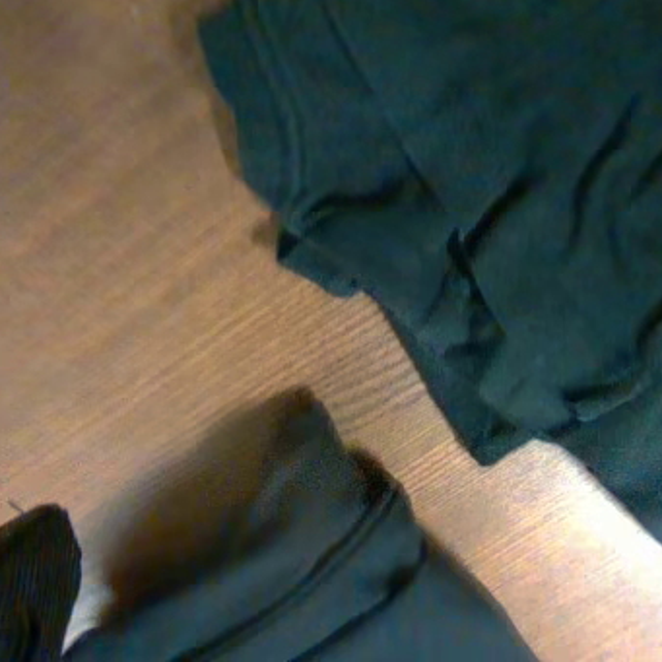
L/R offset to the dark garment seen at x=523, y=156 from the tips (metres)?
right 0.049
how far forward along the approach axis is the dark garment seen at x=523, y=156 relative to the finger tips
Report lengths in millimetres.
147
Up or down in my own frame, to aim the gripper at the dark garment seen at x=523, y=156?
up
